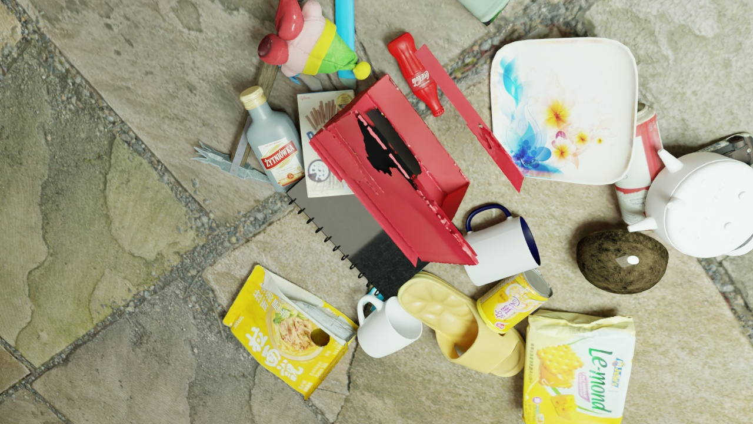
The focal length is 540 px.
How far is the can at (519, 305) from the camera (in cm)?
84.9
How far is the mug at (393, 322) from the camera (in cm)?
92.1
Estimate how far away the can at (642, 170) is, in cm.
71.6
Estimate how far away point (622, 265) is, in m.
0.736
